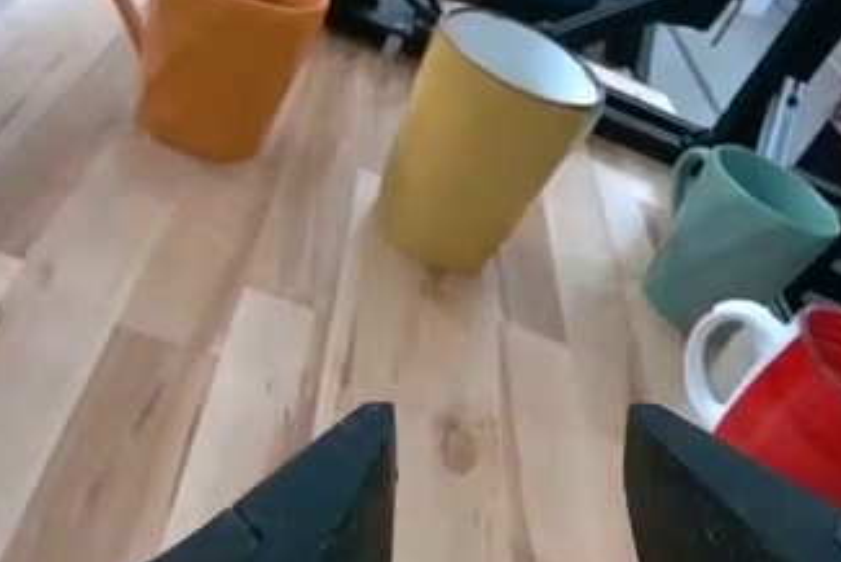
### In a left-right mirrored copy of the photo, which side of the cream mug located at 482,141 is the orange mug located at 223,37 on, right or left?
right

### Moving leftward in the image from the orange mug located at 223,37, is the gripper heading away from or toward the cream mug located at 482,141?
away from

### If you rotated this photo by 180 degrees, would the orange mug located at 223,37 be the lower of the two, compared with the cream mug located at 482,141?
yes

